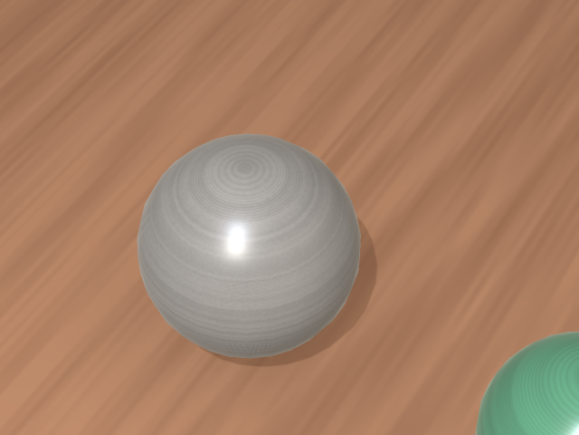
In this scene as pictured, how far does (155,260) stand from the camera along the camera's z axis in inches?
13.75

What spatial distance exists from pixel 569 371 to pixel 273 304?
0.082 m

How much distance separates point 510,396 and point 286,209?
7.8 cm

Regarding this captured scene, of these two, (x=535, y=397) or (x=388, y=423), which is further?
(x=388, y=423)

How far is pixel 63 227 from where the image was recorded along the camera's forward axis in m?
0.420

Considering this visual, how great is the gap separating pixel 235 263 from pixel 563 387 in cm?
9.3

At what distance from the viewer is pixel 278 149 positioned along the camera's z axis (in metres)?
0.354

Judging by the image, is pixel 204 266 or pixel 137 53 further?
pixel 137 53

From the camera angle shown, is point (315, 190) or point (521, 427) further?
point (315, 190)

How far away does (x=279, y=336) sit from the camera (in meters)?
0.350

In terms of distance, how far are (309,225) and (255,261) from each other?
1.9 cm

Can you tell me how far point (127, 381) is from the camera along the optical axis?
37.8 centimetres

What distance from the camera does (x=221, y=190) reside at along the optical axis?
341 millimetres

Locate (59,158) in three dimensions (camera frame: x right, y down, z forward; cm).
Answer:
(-8.2, -2.1, 44.2)

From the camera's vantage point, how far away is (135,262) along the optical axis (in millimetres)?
409

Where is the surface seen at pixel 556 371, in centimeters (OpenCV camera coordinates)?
(6.8, 3.9, 31.3)

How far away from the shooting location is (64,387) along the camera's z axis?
37.7cm
